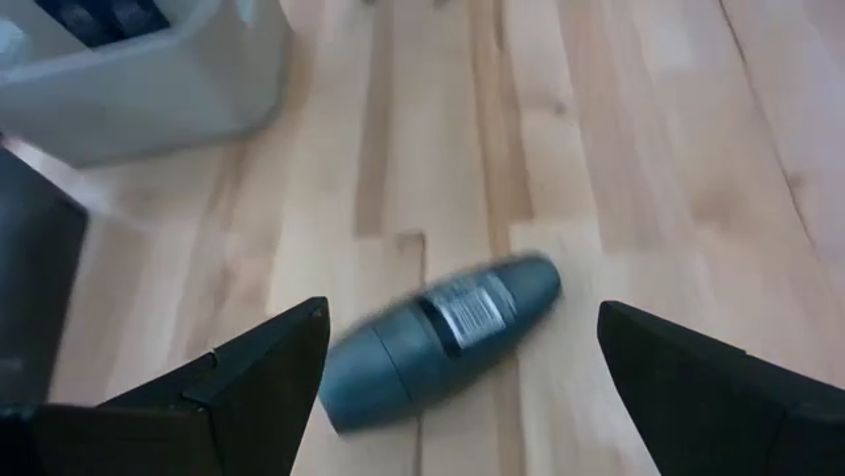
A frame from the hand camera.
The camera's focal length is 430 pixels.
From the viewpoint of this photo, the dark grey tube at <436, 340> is 16.3 centimeters away.
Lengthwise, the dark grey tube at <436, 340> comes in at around 11.0 centimeters.
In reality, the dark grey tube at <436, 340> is 4.2 centimeters wide.
